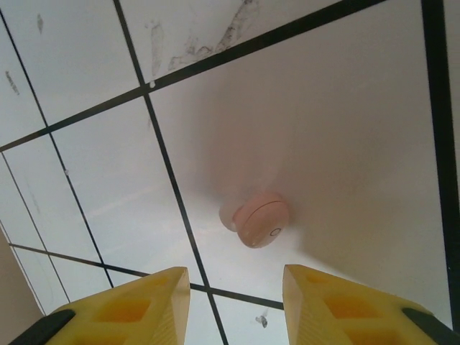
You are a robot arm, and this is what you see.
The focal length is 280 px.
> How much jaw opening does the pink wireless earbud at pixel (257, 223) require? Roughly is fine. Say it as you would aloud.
two centimetres
